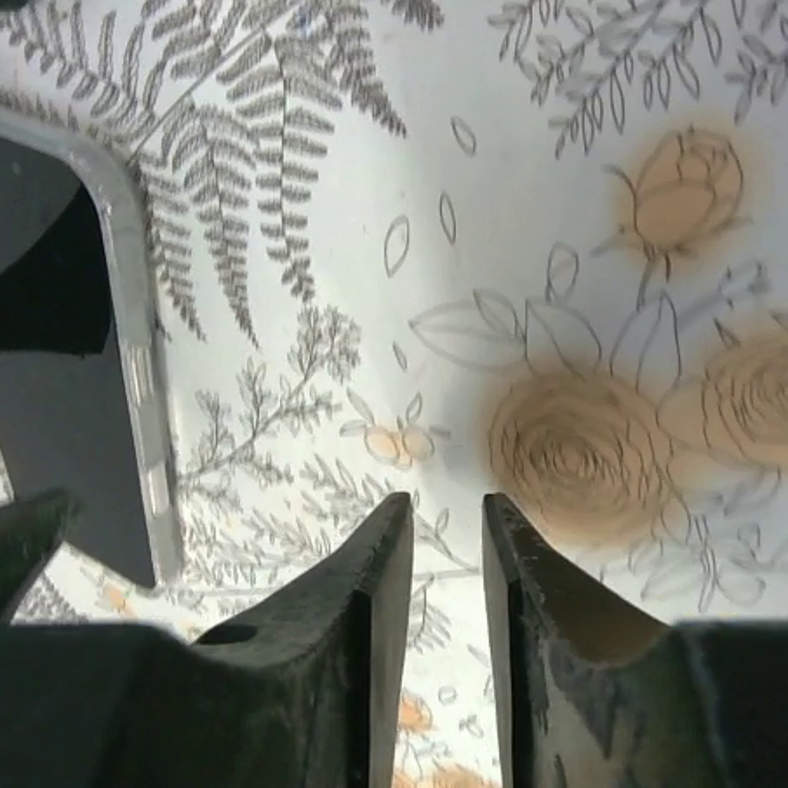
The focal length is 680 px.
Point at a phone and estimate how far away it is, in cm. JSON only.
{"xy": [32, 207], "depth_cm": 16.4}
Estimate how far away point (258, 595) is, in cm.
22.2
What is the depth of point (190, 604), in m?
0.245
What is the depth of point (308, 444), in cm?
17.7
